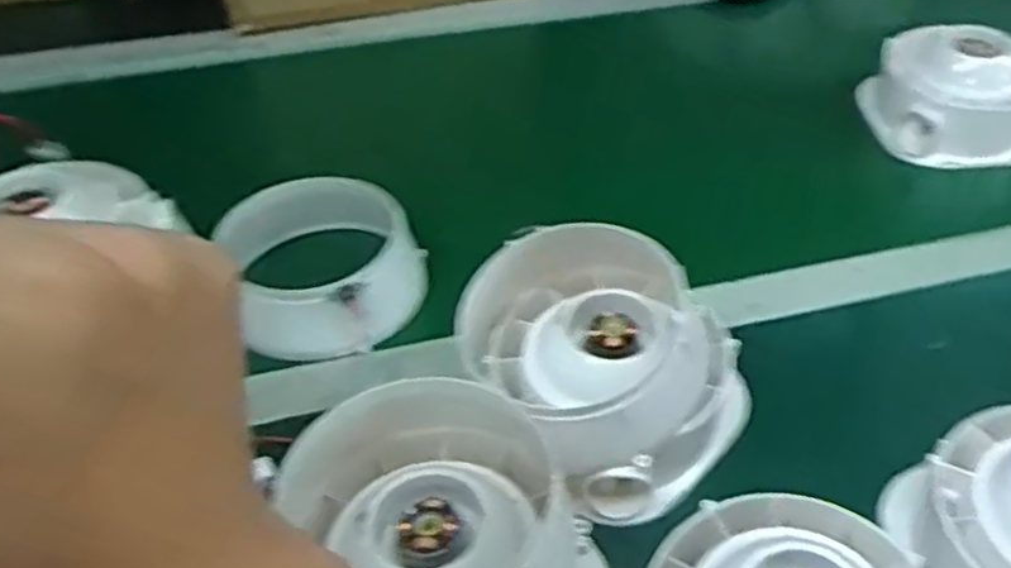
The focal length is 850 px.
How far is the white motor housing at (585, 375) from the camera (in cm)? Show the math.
Endpoints: (510, 239), (701, 478)
Actual size: about 16.5 cm
Apparent size = sqrt((701 - 510)^2 + (478 - 239)^2) = 306 px
Distance = focal length * actual size / apparent size = 850 * 16.5 / 306 = 45.8 cm
